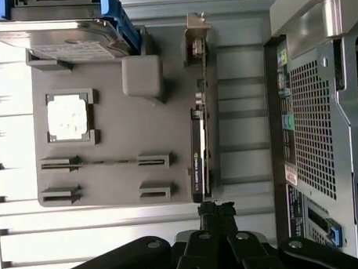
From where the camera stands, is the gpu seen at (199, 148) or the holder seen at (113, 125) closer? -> the gpu
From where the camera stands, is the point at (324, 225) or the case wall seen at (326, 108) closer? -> the case wall seen at (326, 108)
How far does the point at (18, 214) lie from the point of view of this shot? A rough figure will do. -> 39 cm
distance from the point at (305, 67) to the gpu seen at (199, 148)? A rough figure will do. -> 12 cm
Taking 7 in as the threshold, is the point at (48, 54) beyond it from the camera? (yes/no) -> yes
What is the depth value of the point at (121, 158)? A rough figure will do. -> 37 cm
